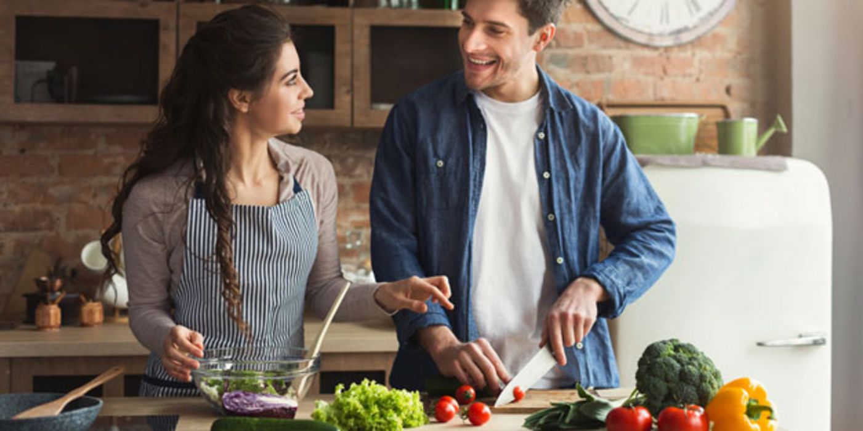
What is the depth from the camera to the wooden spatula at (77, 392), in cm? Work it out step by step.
Edge pixels: (14, 419), (123, 366)
Real span parallel to the image plane: about 19.5 cm
Apparent span = sqrt((123 - 14)^2 + (419 - 366)^2) = 121 px
Focal length: about 1000 px
Depth = focal length * real span / apparent span = 1000 * 19.5 / 121 = 161.2 cm
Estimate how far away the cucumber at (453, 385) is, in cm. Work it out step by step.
Edge pixels: (424, 388), (491, 389)
Real span parallel to the image plane: about 13.1 cm
Apparent span = sqrt((491 - 424)^2 + (389 - 388)^2) = 67 px
Depth = focal length * real span / apparent span = 1000 * 13.1 / 67 = 195.5 cm
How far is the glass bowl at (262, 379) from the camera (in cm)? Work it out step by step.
Edge pixels: (192, 372), (316, 372)
Real span parallel to the image plane: about 21.5 cm
Apparent span = 316 - 192 = 124 px
Depth = focal length * real span / apparent span = 1000 * 21.5 / 124 = 173.4 cm
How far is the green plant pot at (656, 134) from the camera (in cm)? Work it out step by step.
Edge pixels: (612, 119), (700, 117)
Real span parallel to the image plane: about 29.4 cm
Apparent span = sqrt((700 - 612)^2 + (119 - 117)^2) = 88 px
Depth = focal length * real span / apparent span = 1000 * 29.4 / 88 = 334.1 cm
